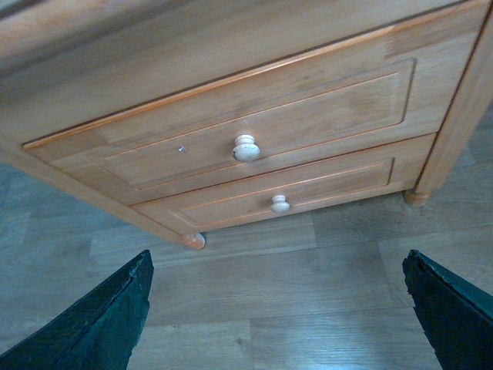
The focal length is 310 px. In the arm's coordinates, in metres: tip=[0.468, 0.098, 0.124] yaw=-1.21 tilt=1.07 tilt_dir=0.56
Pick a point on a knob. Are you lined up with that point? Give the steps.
Knob: pixel (245, 152)
Going straight down, the gripper lands at: (350, 340)
Offset right in the image: about -0.051 m
Offset up in the image: about 0.133 m
Image right, in the arm's axes = (cos(yaw), sin(yaw)) = (cos(-1.21), sin(-1.21)) = (0.353, -0.936)
Image up, in the arm's axes = (-sin(yaw), cos(yaw)) = (0.936, 0.353)
Move = offset right * image right + offset up * image up = -0.051 * (0.353, -0.936) + 0.133 * (0.936, 0.353) = (0.106, 0.095) m
Target = tip + move = (0.468, 0.098) + (0.106, 0.095) = (0.574, 0.193) m
Distance to move = sqrt(0.106^2 + 0.095^2) = 0.142 m
Lined up (within 0.02 m)? 0.142 >= 0.02, so no
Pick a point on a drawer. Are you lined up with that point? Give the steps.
Drawer: pixel (387, 169)
Going straight down, the gripper lands at: (350, 340)
Offset right in the image: about 0.081 m
Offset up in the image: about 0.176 m
Image right, in the arm's axes = (cos(yaw), sin(yaw)) = (cos(-1.21), sin(-1.21)) = (0.353, -0.936)
Image up, in the arm's axes = (-sin(yaw), cos(yaw)) = (0.936, 0.353)
Move = offset right * image right + offset up * image up = 0.081 * (0.353, -0.936) + 0.176 * (0.936, 0.353) = (0.193, -0.014) m
Target = tip + move = (0.468, 0.098) + (0.193, -0.014) = (0.661, 0.084) m
Distance to move = sqrt(0.193^2 + (-0.014)^2) = 0.194 m
Lined up (within 0.02 m)? 0.194 >= 0.02, so no
